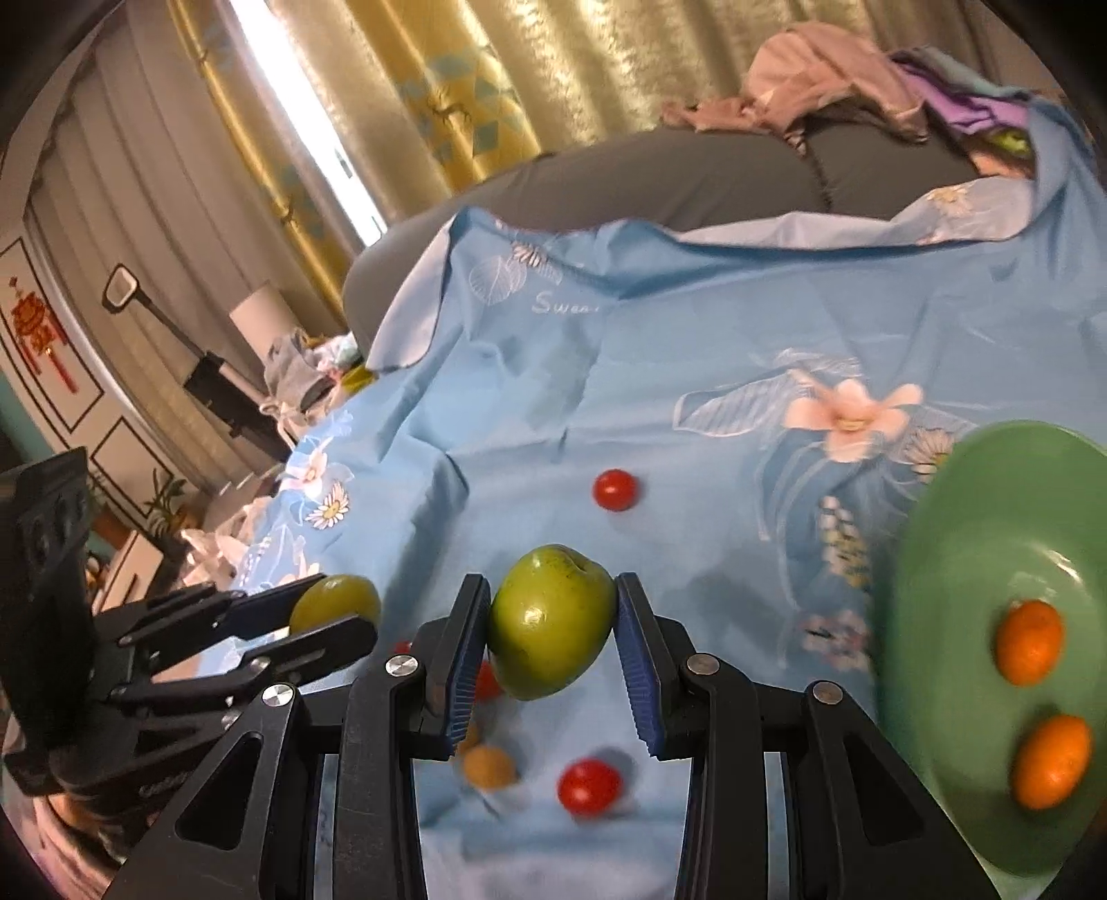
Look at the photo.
(1) Towing the yellow fruit at (486, 767) and the green fruit at (551, 613) away from the lens together, is the yellow fruit at (486, 767) the trailing one?
Solution: no
(2) Does the red tomato at (589, 786) fail to be farther from the lens than the green fruit at (551, 613)?
Solution: no
(3) In a y-up frame laid over the photo, is the y component of the offset vector from the green fruit at (551, 613) toward the red tomato at (589, 786) negative or positive?
Solution: negative
